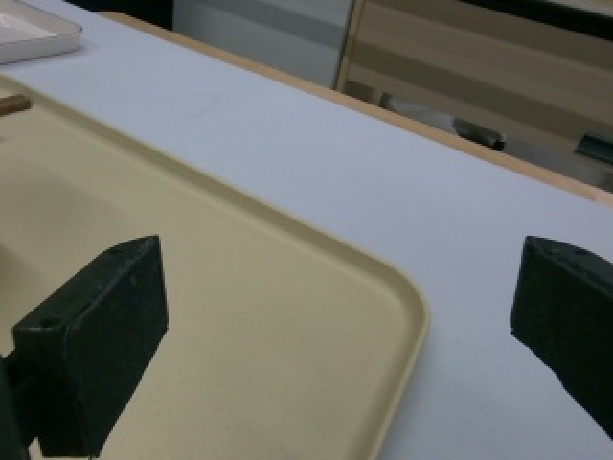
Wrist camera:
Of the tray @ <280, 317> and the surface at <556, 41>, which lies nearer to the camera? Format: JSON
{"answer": "tray @ <280, 317>"}
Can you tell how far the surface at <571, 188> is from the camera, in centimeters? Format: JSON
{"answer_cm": 42.9}
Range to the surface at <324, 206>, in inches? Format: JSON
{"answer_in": 11.1}
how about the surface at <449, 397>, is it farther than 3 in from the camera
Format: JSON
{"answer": true}
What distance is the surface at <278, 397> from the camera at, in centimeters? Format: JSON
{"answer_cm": 16.4}
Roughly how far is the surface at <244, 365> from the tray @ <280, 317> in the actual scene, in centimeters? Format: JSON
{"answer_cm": 3.1}
